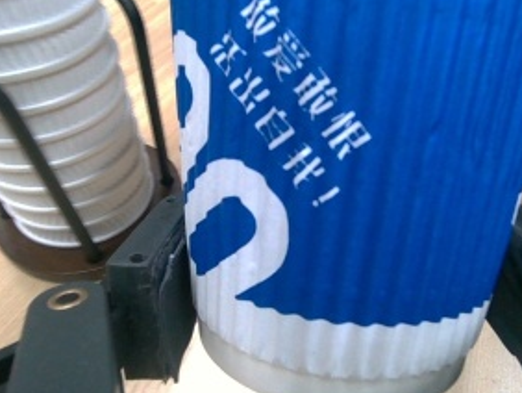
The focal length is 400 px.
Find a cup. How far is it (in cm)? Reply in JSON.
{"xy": [365, 78], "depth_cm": 4.9}
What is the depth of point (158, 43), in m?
0.390
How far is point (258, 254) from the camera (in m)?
0.061
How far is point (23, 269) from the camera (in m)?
0.216
